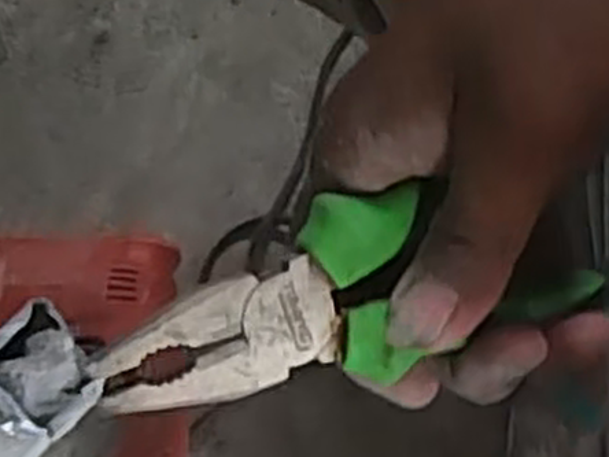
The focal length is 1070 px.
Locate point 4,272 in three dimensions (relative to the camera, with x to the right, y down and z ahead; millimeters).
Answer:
(-190, 28, 699)

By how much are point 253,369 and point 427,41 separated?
91 mm

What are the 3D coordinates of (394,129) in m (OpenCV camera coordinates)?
(0.022, -0.024, 0.265)

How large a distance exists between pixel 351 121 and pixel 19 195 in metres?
0.548

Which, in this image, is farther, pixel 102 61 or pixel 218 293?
pixel 102 61

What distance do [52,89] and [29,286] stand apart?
0.568 feet

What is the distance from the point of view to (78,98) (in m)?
0.797

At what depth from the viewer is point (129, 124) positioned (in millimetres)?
786

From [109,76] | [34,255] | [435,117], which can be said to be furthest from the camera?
[109,76]

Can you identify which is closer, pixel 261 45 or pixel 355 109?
pixel 355 109

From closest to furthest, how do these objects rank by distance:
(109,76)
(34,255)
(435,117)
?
(435,117) → (34,255) → (109,76)

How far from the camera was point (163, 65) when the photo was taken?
2.627 ft

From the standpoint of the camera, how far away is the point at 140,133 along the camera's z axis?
2.567 feet

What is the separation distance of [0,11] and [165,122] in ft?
0.538

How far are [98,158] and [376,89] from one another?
537 mm

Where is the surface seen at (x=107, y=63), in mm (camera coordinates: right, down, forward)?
(-145, -121, 806)

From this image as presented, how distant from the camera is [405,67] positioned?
26.3 cm

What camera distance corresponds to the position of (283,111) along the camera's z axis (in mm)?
787

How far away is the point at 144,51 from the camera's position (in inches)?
31.78

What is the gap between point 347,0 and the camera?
1.504ft

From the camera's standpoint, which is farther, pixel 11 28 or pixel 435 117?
pixel 11 28

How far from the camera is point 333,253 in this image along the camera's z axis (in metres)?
0.268

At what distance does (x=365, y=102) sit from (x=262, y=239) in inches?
19.49
